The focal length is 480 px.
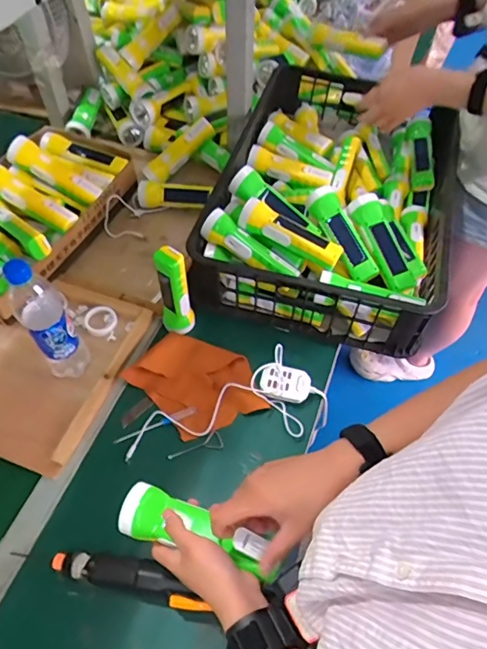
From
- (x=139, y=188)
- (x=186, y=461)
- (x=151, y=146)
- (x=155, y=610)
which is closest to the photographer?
(x=155, y=610)

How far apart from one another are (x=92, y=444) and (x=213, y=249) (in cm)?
35.5

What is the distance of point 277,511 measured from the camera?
42.5cm

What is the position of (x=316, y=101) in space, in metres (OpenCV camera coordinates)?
(0.177, -0.538, 1.154)

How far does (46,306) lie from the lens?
2.072 ft

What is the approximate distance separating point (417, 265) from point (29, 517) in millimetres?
718

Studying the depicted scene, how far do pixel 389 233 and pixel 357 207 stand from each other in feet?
0.232

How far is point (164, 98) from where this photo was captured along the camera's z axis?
1.106 metres

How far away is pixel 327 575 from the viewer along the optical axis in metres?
0.328

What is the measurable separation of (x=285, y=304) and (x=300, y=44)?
0.897 m

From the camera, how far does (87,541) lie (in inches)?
23.74

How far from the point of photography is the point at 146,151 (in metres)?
1.101

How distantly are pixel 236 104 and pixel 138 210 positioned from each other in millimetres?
289

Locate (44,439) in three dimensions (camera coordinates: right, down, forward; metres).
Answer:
(-0.295, 0.170, 0.704)

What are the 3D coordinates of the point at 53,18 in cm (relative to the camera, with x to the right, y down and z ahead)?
(-39.2, -63.3, 99.4)

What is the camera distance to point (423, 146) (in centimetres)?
107.1

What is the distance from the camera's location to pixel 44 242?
76.7cm

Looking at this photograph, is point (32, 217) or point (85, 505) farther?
point (32, 217)

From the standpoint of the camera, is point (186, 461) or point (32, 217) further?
point (32, 217)

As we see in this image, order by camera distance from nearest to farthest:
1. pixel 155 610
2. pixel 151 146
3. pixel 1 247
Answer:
pixel 155 610, pixel 1 247, pixel 151 146

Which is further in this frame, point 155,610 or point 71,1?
point 71,1

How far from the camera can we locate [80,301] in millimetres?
845

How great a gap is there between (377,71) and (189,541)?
1394 millimetres
